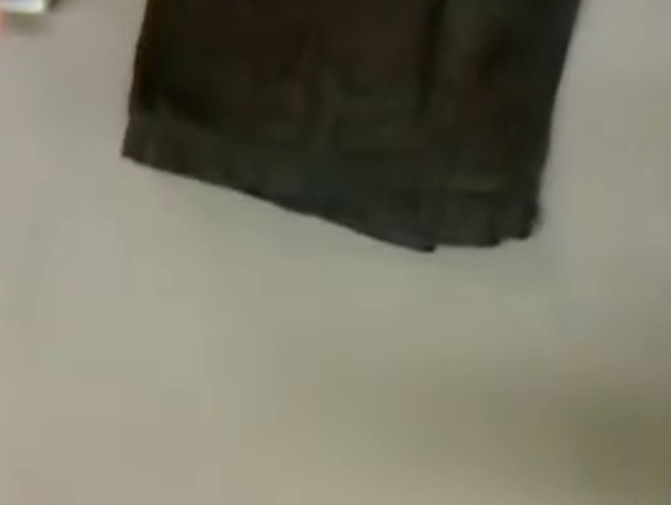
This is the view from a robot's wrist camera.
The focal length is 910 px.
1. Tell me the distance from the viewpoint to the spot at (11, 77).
0.392 metres
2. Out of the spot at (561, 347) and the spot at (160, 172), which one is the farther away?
the spot at (160, 172)
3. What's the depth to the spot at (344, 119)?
0.311 metres
